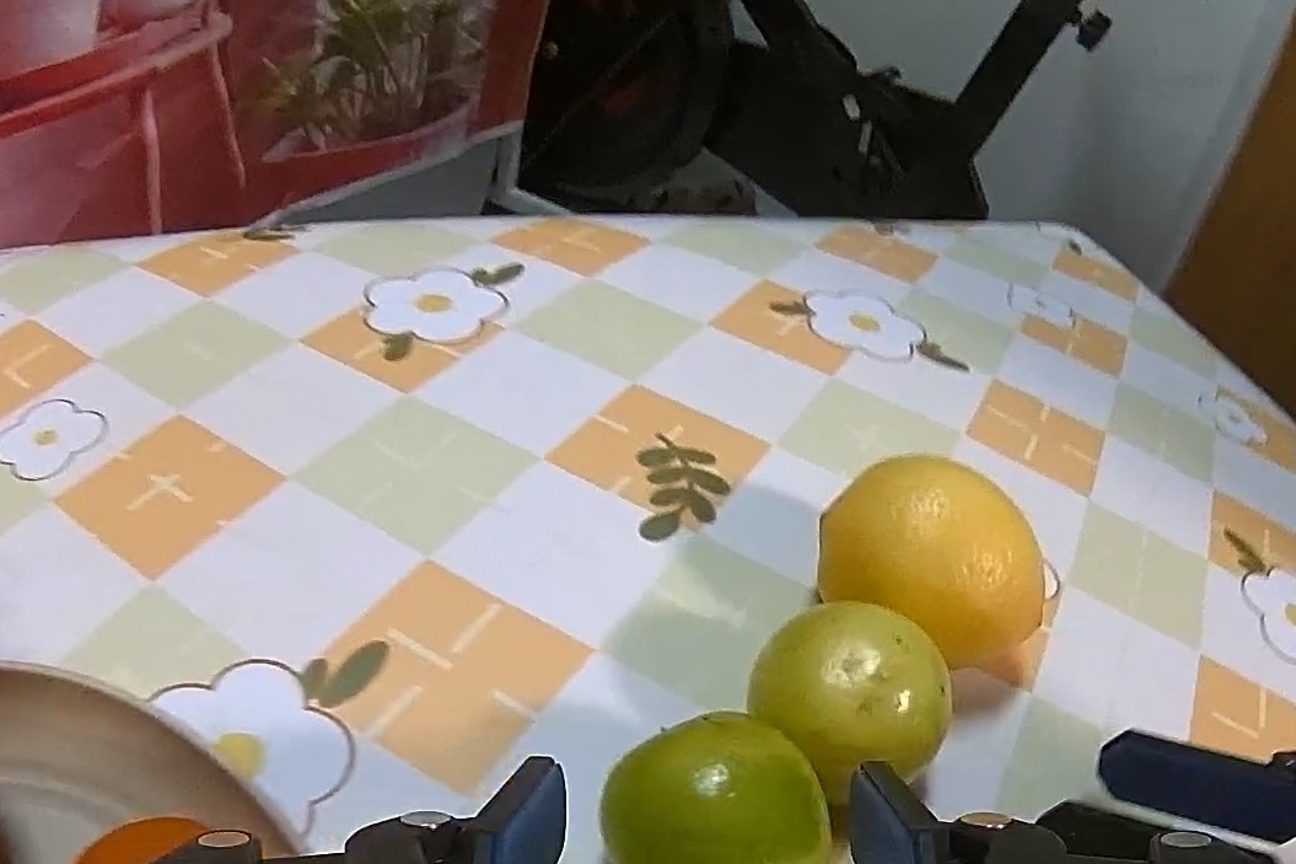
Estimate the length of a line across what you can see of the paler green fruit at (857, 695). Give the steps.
True size ≈ 4.6 cm
Opposite edges: (790, 619), (924, 770)
Size in pixels = √((924 − 790)² + (770 − 619)²) = 202 px
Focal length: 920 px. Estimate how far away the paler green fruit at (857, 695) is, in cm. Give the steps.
Depth = focal length × true size ÷ size in pixels = 920 × 4.6 ÷ 202 = 21.0 cm
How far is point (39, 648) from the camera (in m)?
0.196
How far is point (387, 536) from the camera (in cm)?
25.0
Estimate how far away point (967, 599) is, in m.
0.222
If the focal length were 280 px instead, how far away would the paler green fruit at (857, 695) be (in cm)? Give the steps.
Depth = focal length × true size ÷ size in pixels = 280 × 4.6 ÷ 202 = 6.4 cm
